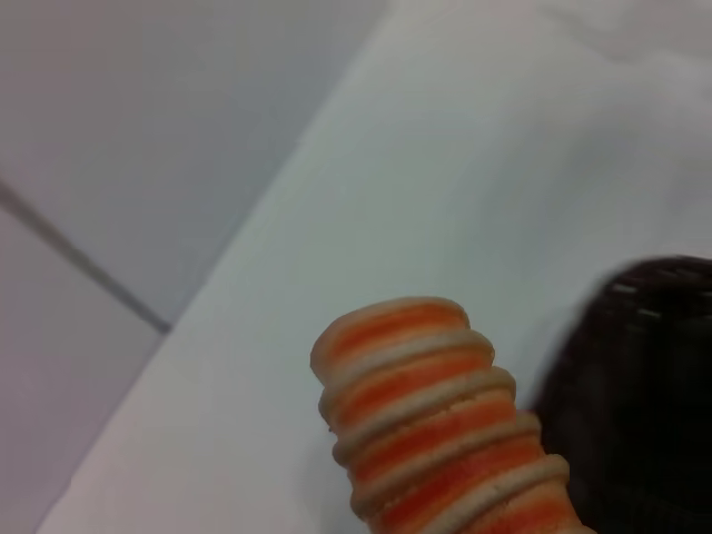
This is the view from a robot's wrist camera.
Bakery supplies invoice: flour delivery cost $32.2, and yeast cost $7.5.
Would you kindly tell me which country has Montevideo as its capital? Uruguay
The spot at pixel (635, 488) further away than the spot at pixel (564, 263)? No
Find the distance between the spot at pixel (467, 158) and the point at (651, 379). In cm, please. 20.9 cm
How far away from the viewer does the spot at pixel (186, 39) sit, in cm? 42.8 cm
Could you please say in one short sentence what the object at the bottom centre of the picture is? It looks like a long piece of bread or pastry with tan ridges and orange-red bands.
Hey, which is nearer the camera, the spot at pixel (467, 158) or the spot at pixel (682, 463)? The spot at pixel (682, 463)
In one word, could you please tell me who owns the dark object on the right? Unknown
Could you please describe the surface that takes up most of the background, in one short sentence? It is a plain, smooth, whitish surface that looks blurry.
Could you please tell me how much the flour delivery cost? $32.2
